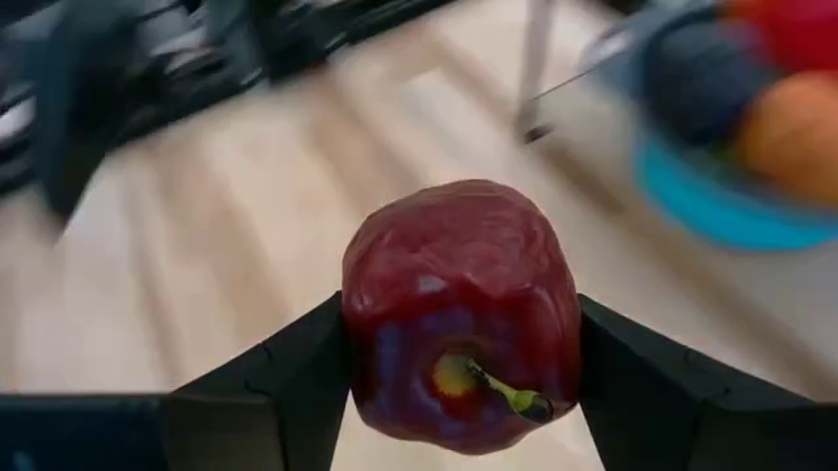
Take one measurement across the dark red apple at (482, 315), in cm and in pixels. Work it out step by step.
Physical size ≈ 4.7 cm
Edges: (347, 333), (577, 304)
Size in the image = √((577 - 347)² + (333 - 304)²) = 232 px
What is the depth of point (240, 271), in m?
0.368
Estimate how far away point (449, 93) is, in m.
0.466
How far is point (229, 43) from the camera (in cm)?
52.1
